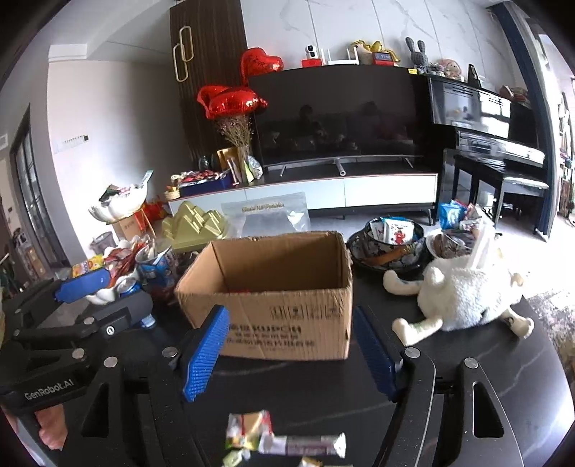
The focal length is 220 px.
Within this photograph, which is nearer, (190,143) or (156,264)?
(156,264)

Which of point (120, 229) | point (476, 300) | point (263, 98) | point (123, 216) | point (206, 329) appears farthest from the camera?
point (120, 229)

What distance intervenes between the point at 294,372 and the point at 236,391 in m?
0.095

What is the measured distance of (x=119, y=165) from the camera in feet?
6.197

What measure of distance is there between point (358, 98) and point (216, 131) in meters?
1.095

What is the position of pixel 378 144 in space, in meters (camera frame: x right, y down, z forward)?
(0.640, -0.750, 1.405)

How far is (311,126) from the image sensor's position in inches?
55.09

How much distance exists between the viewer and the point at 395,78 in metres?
1.091

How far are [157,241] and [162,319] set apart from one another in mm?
218

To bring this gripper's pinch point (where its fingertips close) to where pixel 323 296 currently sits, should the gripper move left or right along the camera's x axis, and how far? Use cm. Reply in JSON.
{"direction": "right", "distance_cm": 3.4}

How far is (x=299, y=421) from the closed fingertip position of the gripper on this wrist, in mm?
225

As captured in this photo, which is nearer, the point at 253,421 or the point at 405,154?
the point at 253,421

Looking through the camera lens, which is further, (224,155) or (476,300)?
(224,155)

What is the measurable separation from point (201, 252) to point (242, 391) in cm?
23.7

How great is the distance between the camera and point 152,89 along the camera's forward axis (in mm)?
2140

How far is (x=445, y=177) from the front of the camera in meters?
1.183

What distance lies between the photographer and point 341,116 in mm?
1332

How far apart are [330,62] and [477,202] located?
5.043 feet

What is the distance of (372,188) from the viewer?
130.3cm

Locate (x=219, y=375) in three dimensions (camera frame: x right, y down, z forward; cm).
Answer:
(-11.8, 21.2, 30.8)

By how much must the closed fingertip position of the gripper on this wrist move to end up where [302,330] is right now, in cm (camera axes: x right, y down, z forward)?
(1.4, 7.0, 14.1)

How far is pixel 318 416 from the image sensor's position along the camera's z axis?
0.773 ft

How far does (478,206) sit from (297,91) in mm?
1364

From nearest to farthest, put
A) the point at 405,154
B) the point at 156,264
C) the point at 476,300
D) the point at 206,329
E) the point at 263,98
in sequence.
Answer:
the point at 206,329 < the point at 476,300 < the point at 156,264 < the point at 263,98 < the point at 405,154

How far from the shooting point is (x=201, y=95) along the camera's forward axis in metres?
1.259

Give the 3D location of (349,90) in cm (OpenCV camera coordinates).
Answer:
(40.6, -108.1, 121.1)

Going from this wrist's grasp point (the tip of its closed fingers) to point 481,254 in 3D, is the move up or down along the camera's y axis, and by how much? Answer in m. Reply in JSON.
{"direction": "up", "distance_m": 0.023}
